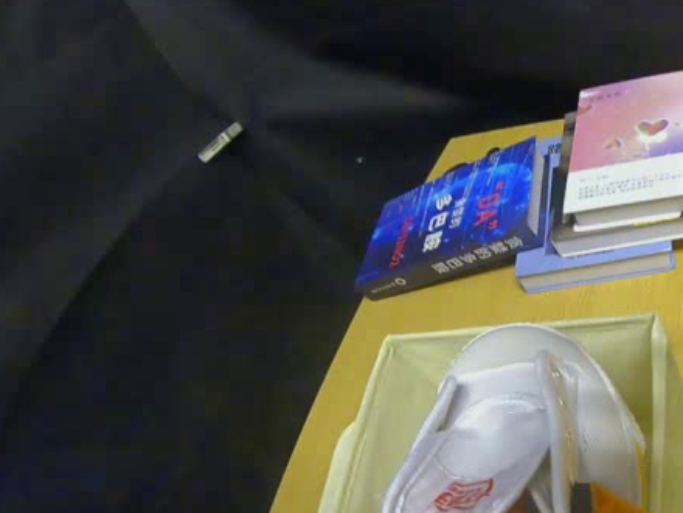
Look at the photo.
Prompt: Tell me the distance between the camera and the spot at (540,81). In mm, please. Leave out the unit.
Response: 706

Prompt: Depth check: which is nearer the camera, the spot at (233,221) or the spot at (676,62)?
Response: spot at (676,62)

Prompt: Work out how far the spot at (376,414) is from the camera's viewpoint. In mm, please. Leave out the unit.
Response: 335

Prompt: i need the depth for the spot at (528,504)
In mm, please. Leave out the unit.
Response: 110

Prompt: Can you tell how far the spot at (551,174) is from the camera (mm)? Leave out the unit.
Response: 526

Prompt: i need the depth for the spot at (225,159)
In mm, please. Leave out the unit.
Response: 1004

Prompt: Distance between the spot at (376,414) and the spot at (233,221) please
In mm, please. Leave out the unit.
Response: 731

